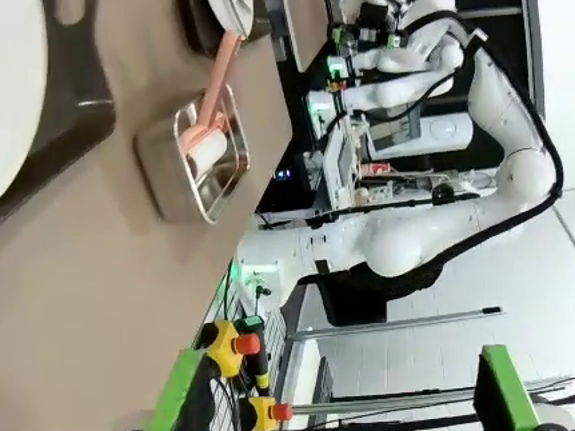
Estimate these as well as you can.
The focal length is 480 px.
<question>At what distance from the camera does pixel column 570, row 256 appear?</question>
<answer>3.50m</answer>
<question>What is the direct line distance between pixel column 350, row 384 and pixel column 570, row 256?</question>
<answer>2.11m</answer>
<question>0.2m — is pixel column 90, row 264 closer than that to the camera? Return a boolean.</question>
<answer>false</answer>
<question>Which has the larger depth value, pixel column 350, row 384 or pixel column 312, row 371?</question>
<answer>pixel column 350, row 384</answer>
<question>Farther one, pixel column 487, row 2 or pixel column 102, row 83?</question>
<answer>pixel column 487, row 2</answer>
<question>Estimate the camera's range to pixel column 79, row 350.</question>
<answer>0.35m</answer>
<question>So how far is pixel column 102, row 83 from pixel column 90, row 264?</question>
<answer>0.15m</answer>
